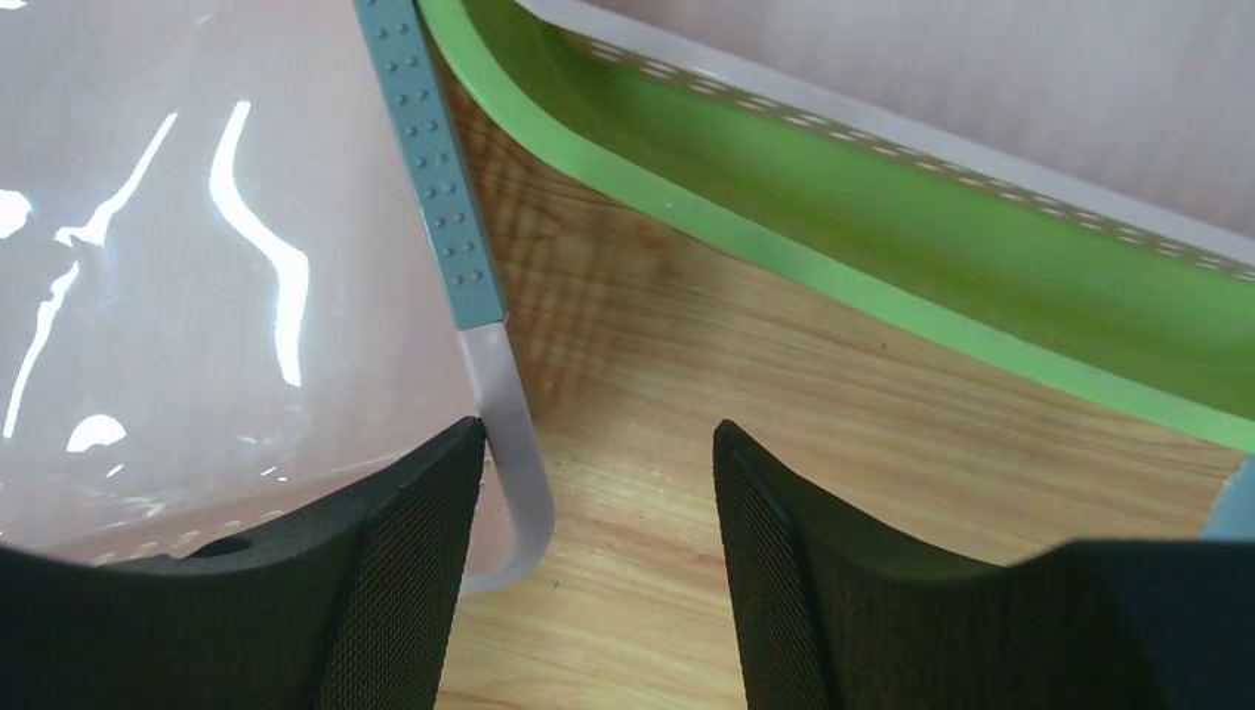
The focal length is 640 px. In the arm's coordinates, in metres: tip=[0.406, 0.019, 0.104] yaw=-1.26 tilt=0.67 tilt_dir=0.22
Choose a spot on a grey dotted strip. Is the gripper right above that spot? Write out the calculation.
Grey dotted strip: at (441, 154)
Where the gripper would land: (589, 358)
Gap right in the image ≈ -0.031 m
Gap up in the image ≈ 0.063 m
Image right, in the arm's axes = (cos(yaw), sin(yaw)) = (cos(-1.26), sin(-1.26)) = (0.306, -0.952)
Image up, in the arm's axes = (-sin(yaw), cos(yaw)) = (0.952, 0.306)
Move = gap right × image right + gap up × image up = -0.031 × (0.306, -0.952) + 0.063 × (0.952, 0.306) = (0.050, 0.049) m
Target = tip + move = (0.406, 0.019) + (0.050, 0.049) = (0.456, 0.068) m
Distance to move = √(0.050² + 0.049²) = 0.070 m
Lined up (within 0.02 m)? 0.070 ≥ 0.02, so no
